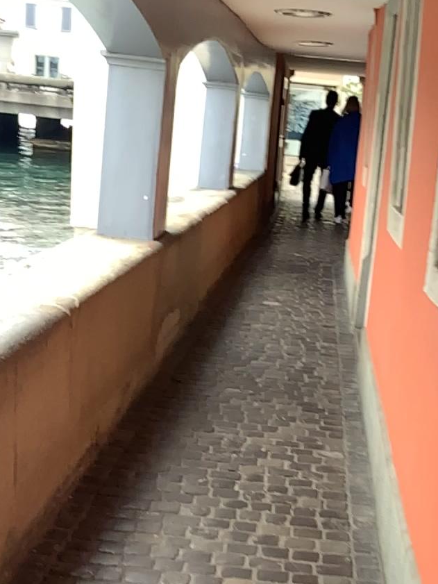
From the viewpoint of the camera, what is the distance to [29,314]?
3.52m

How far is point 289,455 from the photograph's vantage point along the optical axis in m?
4.36

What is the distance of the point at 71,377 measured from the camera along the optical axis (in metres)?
3.91

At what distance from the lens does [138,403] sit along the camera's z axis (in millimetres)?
4924

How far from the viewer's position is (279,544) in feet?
11.4

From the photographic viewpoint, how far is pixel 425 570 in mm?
2303

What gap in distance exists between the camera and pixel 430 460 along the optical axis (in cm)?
247

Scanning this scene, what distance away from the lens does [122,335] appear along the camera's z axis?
4.74 m

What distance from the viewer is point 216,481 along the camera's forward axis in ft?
13.2
